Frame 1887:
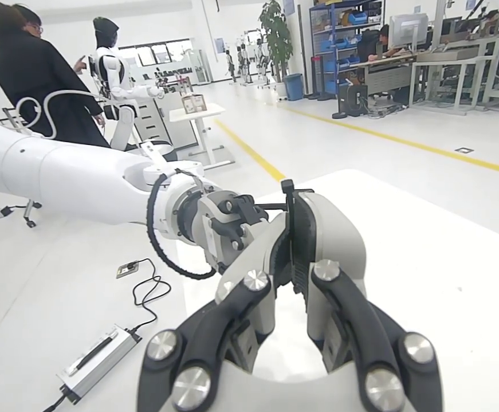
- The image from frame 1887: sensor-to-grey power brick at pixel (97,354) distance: 1.17 m
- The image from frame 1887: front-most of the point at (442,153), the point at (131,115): The point at (442,153)
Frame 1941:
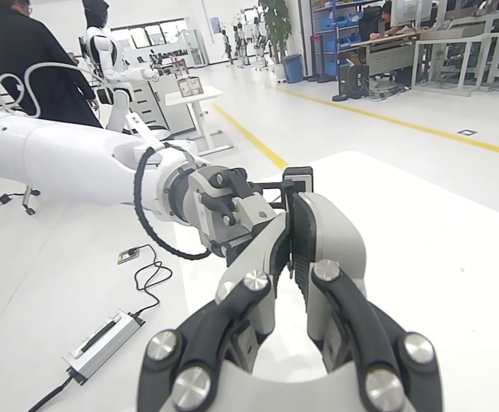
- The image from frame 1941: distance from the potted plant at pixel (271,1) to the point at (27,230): 4.87 m
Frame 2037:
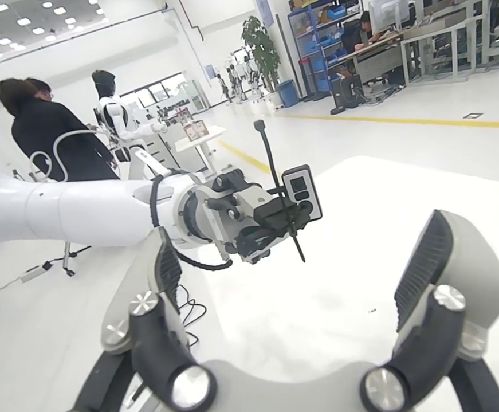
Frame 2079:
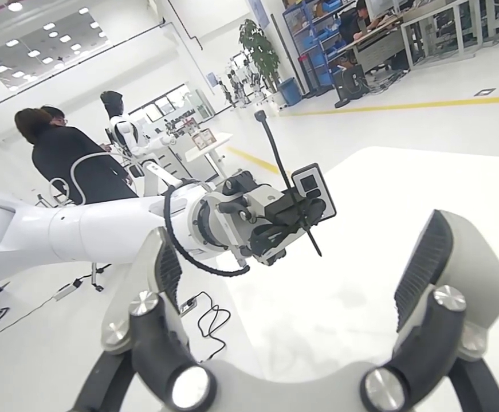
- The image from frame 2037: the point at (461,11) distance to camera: 2.77 m
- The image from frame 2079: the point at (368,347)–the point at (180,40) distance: 7.05 m
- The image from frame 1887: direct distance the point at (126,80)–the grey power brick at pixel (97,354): 2.44 m
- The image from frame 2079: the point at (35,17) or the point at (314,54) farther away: The point at (35,17)
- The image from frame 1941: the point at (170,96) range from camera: 2.96 m
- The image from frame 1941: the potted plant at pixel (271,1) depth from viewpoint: 4.52 m
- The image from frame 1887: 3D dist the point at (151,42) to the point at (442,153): 6.16 m
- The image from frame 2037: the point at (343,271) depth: 0.43 m
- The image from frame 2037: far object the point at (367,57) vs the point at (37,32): The point at (37,32)
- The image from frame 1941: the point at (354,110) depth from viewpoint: 3.19 m
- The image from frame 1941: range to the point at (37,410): 1.08 m
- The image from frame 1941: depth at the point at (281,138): 2.92 m
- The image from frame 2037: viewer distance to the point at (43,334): 2.04 m
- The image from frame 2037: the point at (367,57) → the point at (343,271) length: 4.11 m
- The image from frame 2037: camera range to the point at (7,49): 5.68 m
